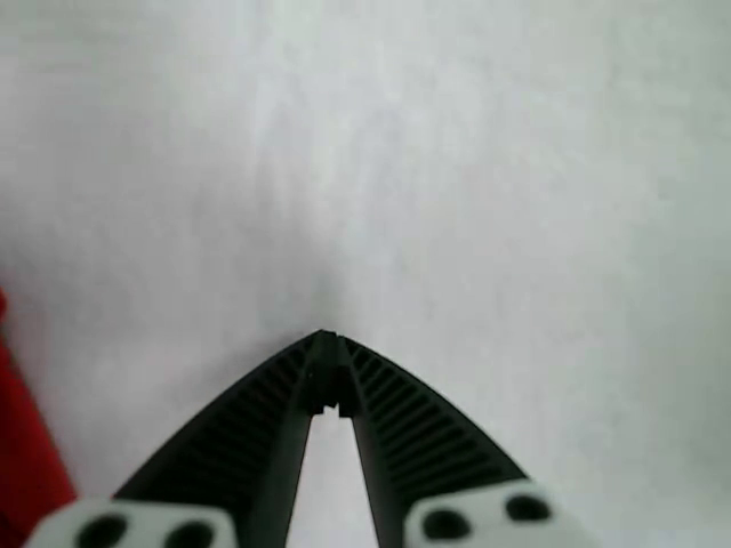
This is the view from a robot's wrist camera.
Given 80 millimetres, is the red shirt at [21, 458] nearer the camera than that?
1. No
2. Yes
1. No
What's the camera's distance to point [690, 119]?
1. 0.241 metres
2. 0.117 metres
2. 0.117 metres
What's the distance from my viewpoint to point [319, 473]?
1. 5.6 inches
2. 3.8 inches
1. 5.6 inches
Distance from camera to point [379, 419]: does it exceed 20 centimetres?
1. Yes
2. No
2. No
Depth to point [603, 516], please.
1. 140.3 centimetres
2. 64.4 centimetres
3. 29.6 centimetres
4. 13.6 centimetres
4. 13.6 centimetres
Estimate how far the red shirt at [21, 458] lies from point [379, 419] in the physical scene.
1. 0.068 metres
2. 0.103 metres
2. 0.103 metres
